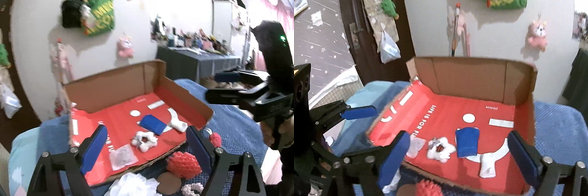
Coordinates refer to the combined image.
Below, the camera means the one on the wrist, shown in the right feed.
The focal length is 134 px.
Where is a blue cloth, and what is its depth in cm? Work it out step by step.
Pixel: (467, 141)
Opposite edges: (456, 143), (478, 141)
Apparent size = √((478 − 456)² + (143 − 141)²) = 22 px
Actual size ≈ 4.9 cm
Distance = focal length × actual size ÷ apparent size = 134 × 4.9 ÷ 22 = 29.8 cm
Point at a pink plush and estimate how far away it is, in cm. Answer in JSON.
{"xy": [538, 33], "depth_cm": 83.5}
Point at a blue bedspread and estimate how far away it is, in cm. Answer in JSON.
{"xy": [558, 125], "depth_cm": 28.7}
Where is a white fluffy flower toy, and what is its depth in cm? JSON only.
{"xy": [441, 148], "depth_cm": 27.4}
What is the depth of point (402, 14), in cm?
126.1
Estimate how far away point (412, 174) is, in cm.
23.9
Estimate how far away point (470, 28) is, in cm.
116.0
